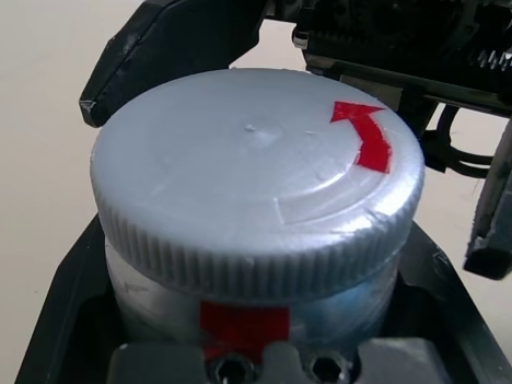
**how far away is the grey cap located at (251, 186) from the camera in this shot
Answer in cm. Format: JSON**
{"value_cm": 6.7}

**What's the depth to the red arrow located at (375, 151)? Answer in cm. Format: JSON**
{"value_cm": 7.3}

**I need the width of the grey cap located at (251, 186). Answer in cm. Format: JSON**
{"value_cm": 5.3}

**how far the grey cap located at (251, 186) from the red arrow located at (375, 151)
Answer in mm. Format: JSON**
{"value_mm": 23}

